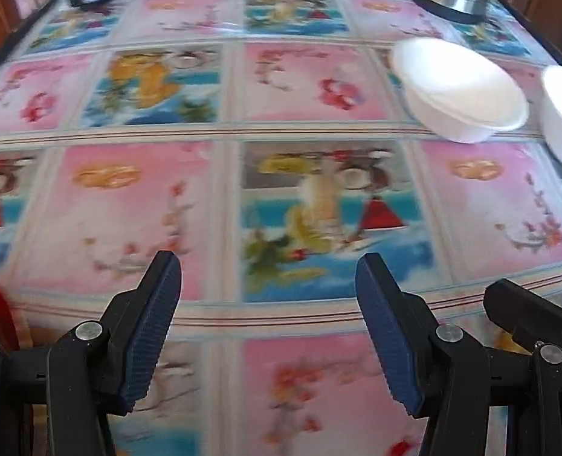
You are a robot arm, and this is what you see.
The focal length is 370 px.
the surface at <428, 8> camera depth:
44 cm
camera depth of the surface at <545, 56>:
41 cm
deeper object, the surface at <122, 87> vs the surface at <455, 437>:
the surface at <122, 87>
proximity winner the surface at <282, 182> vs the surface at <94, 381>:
the surface at <94, 381>
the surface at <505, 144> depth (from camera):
29 cm
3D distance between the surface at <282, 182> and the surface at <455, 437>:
22 cm
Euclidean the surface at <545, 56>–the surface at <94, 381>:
62 cm
